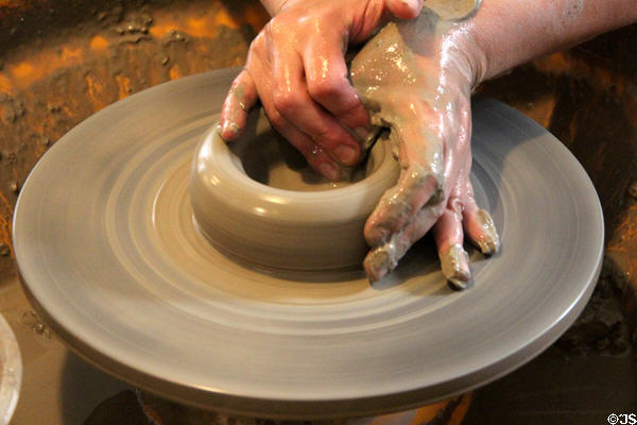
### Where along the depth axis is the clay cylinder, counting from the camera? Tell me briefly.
611 millimeters.

